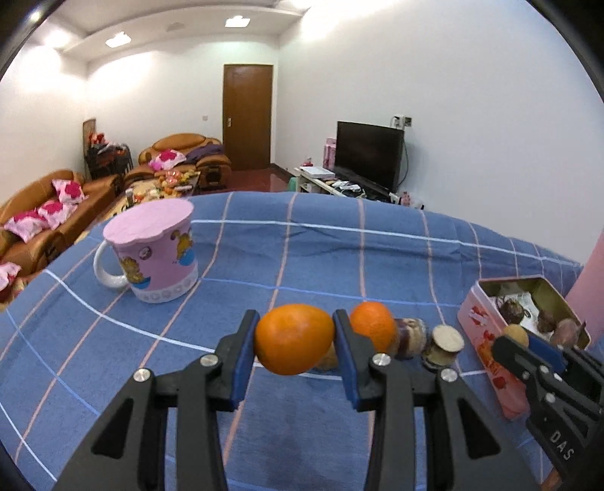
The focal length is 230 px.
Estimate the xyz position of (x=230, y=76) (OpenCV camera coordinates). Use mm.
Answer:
(-1143, -3177, 3005)

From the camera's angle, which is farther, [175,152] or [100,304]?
[175,152]

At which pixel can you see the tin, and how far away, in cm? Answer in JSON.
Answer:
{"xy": [479, 321], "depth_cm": 16.7}

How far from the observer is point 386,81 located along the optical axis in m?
1.308

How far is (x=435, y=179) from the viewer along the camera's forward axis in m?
1.200

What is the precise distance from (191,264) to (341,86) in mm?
2452

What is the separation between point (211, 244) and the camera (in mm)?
289

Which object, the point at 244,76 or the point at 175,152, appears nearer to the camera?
the point at 175,152

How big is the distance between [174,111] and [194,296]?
13.765 feet

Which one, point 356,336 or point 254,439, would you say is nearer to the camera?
point 356,336

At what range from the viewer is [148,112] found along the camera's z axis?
2734 mm

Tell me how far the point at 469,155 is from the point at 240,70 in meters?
3.955

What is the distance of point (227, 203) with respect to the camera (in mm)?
305

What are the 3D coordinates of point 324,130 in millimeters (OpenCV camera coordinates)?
(329, -1465, 2341)

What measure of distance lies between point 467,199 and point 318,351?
138.9 cm

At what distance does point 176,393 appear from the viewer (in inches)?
2.37

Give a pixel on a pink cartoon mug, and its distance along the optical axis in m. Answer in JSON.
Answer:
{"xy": [151, 253], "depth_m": 0.177}

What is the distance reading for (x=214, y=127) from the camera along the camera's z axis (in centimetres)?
342.1

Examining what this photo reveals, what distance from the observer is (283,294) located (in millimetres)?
228
